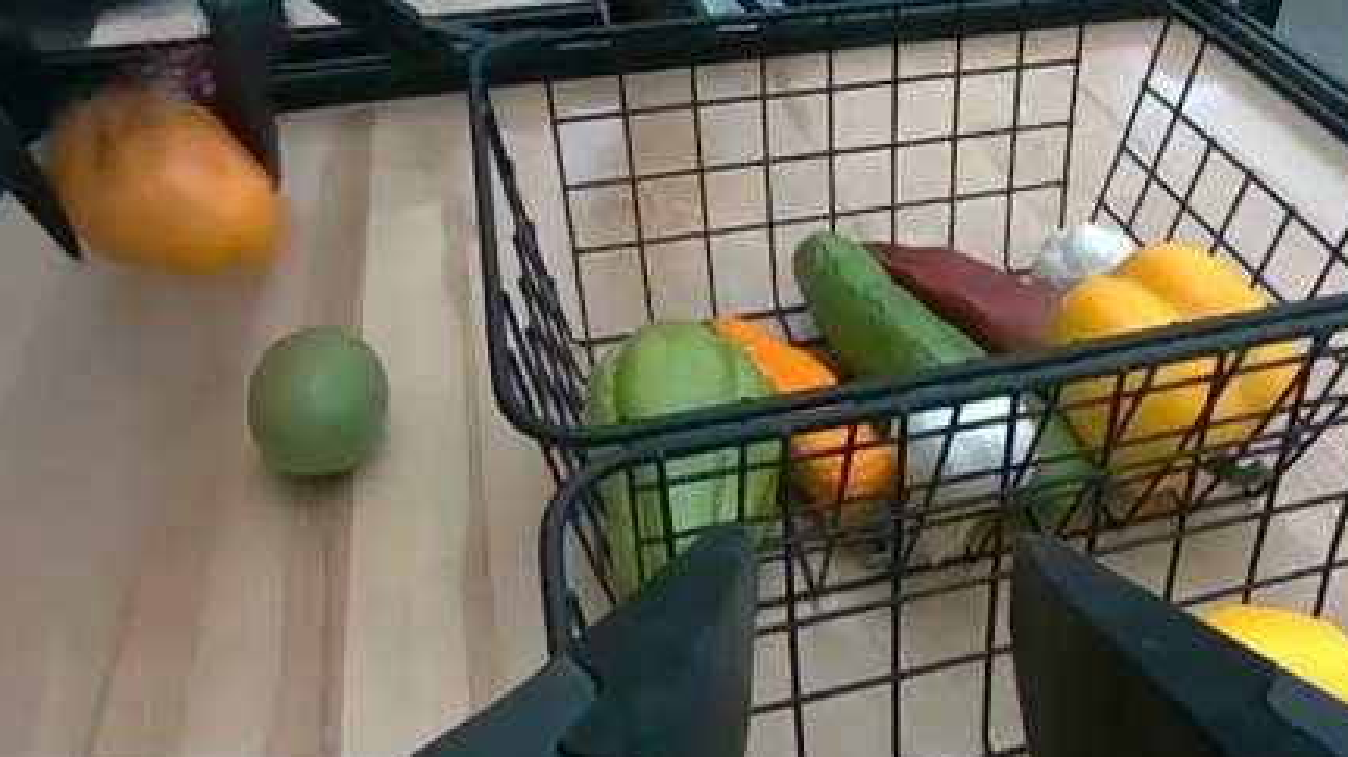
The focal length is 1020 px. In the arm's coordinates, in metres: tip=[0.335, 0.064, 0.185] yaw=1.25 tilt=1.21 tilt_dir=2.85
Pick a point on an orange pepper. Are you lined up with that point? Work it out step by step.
Orange pepper: pixel (161, 176)
Going straight down, the gripper lands: below the picture
Error right in the picture ≈ -0.248 m
Error up in the picture ≈ 0.254 m
Picture right, in the arm's axes = (cos(yaw), sin(yaw)) = (cos(1.25), sin(1.25)) = (0.315, 0.949)
Picture up, in the arm's axes = (-sin(yaw), cos(yaw)) = (-0.949, 0.315)
Move = error right · picture right + error up · picture up = -0.248 · (0.315, 0.949) + 0.254 · (-0.949, 0.315) = (-0.319, -0.155) m
Goal = tip + move = (0.335, 0.064) + (-0.319, -0.155) = (0.016, -0.091) m
Length of the move = √((-0.319)² + (-0.155)²) = 0.355 m
Lined up (within 0.02 m)? 0.355 ≥ 0.02, so no
